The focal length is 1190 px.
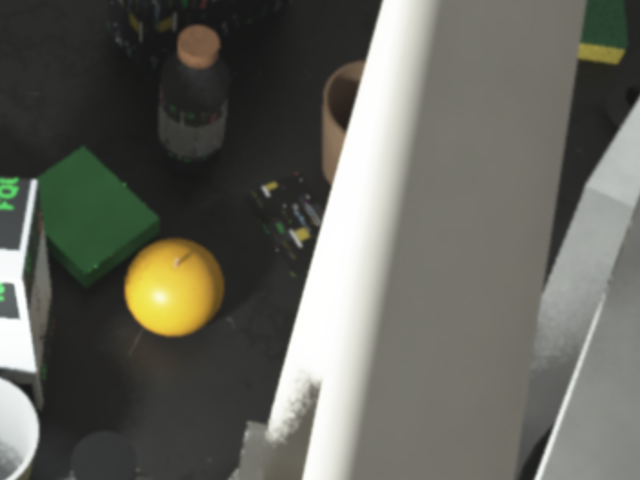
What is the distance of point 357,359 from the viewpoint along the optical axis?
29.6 cm

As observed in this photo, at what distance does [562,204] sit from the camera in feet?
3.391

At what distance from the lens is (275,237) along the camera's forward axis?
3.202ft

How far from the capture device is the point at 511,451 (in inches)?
11.64

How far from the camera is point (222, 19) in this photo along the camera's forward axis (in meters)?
1.049

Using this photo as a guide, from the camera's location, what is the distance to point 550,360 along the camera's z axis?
3.100 ft

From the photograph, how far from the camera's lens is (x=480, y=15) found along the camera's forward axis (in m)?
0.310

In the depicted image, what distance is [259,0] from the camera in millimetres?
1063
